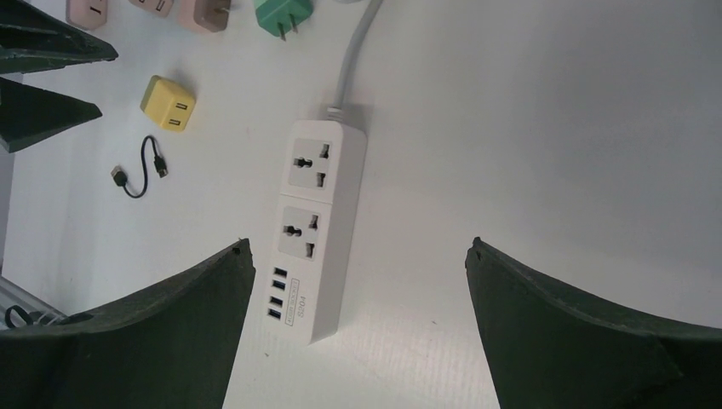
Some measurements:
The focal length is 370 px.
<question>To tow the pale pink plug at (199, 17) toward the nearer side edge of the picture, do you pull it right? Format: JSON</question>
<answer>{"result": "no"}</answer>
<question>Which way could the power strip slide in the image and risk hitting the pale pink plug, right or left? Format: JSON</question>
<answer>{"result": "left"}</answer>
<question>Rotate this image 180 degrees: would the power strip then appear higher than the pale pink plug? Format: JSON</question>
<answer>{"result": "yes"}</answer>
